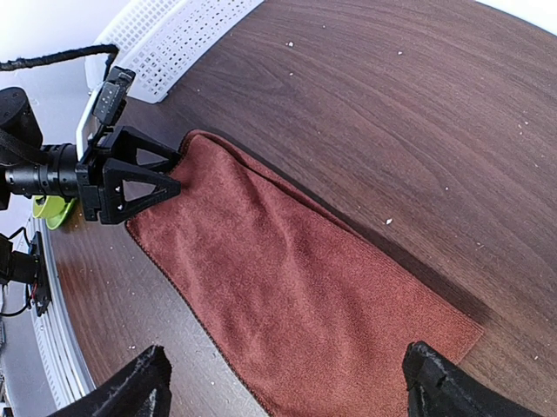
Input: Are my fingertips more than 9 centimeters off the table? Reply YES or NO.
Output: YES
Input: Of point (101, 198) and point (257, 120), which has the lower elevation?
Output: Of point (101, 198) and point (257, 120), point (257, 120) is lower.
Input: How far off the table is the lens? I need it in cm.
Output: The camera is 22.4 centimeters above the table.
